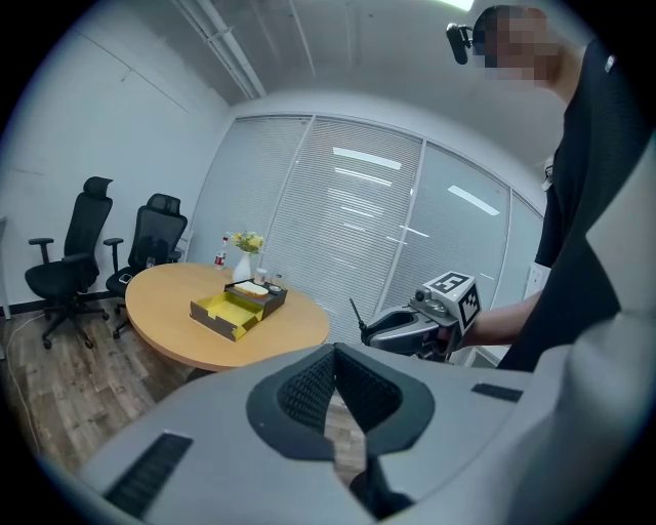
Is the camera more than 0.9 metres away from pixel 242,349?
No.
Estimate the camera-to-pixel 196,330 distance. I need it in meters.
The range from the camera to pixel 196,330 is 0.35 metres.
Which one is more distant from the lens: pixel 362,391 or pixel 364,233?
Comparing pixel 364,233 and pixel 362,391, the more distant object is pixel 364,233.
